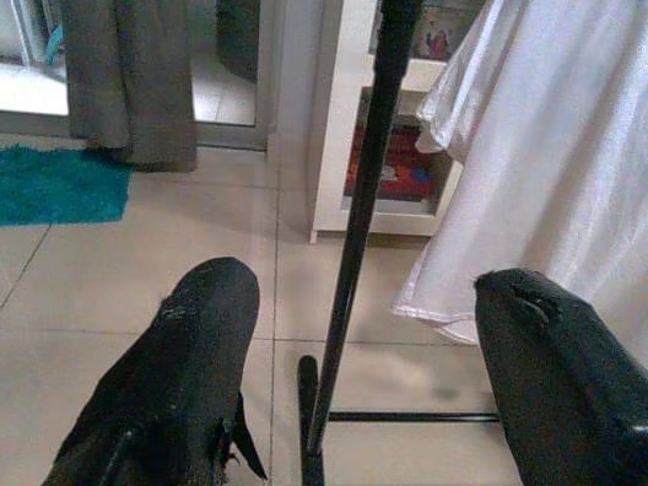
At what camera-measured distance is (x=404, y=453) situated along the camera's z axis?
823 millimetres

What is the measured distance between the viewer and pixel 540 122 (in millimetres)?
498

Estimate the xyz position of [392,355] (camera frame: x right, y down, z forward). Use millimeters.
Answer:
(132, 220, 972)

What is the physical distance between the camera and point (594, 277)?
20.70 inches

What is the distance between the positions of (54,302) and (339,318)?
0.667m

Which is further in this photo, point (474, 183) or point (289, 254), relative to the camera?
point (289, 254)

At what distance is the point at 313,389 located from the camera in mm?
870

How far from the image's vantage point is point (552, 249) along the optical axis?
1.752 feet

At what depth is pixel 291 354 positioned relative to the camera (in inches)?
37.39

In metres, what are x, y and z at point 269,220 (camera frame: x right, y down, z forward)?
(-0.135, -0.054, 1.224)

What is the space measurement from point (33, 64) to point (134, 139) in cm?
36.6

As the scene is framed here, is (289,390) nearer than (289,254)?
Yes

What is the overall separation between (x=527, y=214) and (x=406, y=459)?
0.481m

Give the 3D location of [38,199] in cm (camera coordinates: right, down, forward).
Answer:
(-65.7, -10.0, 114.5)

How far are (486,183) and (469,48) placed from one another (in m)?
0.142

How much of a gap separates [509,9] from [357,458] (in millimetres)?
678

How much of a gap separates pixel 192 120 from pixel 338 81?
1.399 feet

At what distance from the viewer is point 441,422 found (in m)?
0.872

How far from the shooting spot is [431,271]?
2.020 feet

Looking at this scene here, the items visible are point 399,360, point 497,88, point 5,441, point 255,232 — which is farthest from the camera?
point 255,232

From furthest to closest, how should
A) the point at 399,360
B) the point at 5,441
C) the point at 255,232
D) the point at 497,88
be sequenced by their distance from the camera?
the point at 255,232 > the point at 399,360 > the point at 5,441 > the point at 497,88

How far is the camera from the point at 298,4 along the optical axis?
3.736 ft
